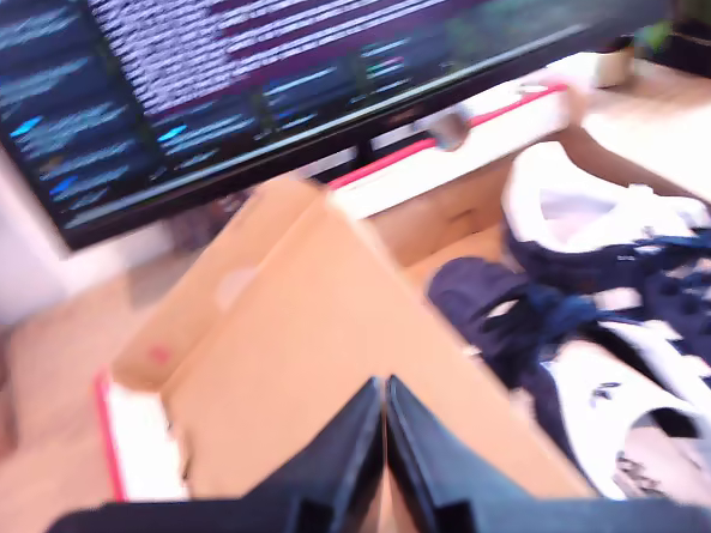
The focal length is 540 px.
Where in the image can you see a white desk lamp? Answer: This photo doesn't show any white desk lamp.
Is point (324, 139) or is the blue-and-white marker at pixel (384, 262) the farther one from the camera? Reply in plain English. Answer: I can't tell, because I don't see any blue-and-white marker.
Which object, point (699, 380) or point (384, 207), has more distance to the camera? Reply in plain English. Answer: Between point (699, 380) and point (384, 207), the object deeper in the scene is point (384, 207).
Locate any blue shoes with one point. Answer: (607, 315)
